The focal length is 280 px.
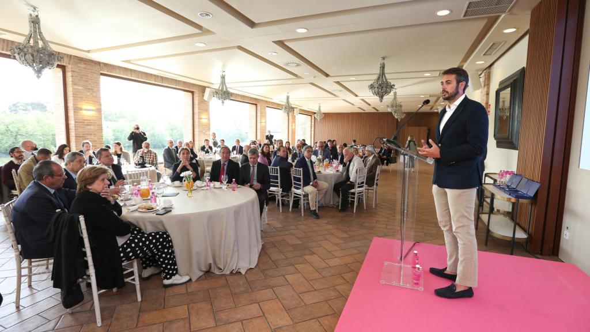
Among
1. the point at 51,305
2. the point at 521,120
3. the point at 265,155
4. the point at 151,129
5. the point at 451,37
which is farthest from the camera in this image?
the point at 151,129

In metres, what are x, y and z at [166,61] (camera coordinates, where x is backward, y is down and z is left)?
(-6.99, -2.57, 3.15)

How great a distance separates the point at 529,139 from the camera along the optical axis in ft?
12.0

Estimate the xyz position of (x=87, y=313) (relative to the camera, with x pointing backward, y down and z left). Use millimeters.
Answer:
(-2293, 1189, 1672)

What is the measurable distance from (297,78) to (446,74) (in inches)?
278

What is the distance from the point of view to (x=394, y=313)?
6.57 feet

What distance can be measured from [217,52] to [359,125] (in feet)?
54.0

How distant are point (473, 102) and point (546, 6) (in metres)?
2.65

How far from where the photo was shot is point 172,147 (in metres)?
8.39

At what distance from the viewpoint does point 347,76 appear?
27.4 ft

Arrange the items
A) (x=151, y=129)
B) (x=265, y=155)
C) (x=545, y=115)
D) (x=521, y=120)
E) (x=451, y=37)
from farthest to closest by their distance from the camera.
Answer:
(x=151, y=129) > (x=265, y=155) > (x=451, y=37) > (x=521, y=120) > (x=545, y=115)

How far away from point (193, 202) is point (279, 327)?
152 cm

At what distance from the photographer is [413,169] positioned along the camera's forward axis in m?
2.19

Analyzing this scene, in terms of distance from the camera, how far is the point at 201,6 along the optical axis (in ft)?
12.2

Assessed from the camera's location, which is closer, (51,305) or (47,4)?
(51,305)

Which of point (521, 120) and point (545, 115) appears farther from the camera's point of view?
point (521, 120)

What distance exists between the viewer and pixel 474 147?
1860 mm

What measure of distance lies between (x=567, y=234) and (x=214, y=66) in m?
7.41

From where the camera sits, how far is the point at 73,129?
6.83 meters

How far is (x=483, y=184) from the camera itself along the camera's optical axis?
13.7ft

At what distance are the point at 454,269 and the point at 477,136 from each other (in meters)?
1.20

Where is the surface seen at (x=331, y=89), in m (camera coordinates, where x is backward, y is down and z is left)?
(-10.41, -2.82, -1.34)

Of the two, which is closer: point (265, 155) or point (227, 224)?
point (227, 224)
